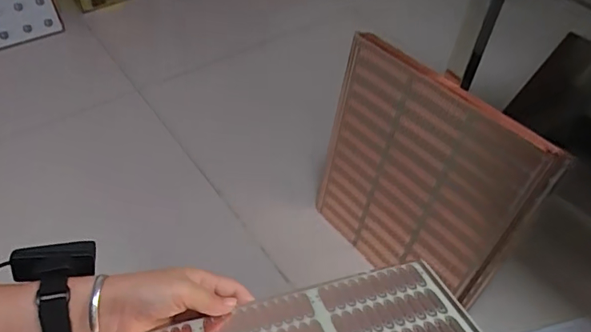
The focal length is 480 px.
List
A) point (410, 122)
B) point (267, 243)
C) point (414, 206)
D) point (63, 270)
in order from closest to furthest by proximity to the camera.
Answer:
point (63, 270) → point (410, 122) → point (414, 206) → point (267, 243)

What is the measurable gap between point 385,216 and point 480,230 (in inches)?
7.71

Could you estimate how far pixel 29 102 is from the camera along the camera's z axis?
156.2cm

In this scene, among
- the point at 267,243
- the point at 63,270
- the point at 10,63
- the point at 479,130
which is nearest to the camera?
the point at 63,270

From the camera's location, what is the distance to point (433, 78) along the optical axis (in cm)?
74.0

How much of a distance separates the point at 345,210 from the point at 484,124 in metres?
0.396

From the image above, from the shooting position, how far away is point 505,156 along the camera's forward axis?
0.702 metres

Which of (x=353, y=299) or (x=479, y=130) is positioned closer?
(x=353, y=299)

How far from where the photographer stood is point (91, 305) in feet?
1.329

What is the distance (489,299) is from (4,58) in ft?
5.109

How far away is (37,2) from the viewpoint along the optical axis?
142.5 centimetres

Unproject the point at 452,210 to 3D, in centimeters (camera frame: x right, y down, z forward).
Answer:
(25.8, 7.3, 81.6)

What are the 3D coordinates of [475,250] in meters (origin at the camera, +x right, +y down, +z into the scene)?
(0.289, 0.137, 0.801)

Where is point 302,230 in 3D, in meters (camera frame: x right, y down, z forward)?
(0.014, 0.143, 1.068)

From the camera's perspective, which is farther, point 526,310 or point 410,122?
point 526,310

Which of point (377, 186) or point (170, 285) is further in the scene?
point (377, 186)

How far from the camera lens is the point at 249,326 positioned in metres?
0.431

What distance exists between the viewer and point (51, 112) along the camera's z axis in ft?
5.167

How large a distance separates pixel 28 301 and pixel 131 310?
84 mm

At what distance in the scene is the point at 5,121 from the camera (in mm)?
1583

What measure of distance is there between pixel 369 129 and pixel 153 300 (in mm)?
560

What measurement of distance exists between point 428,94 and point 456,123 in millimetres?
59

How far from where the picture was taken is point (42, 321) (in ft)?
1.267
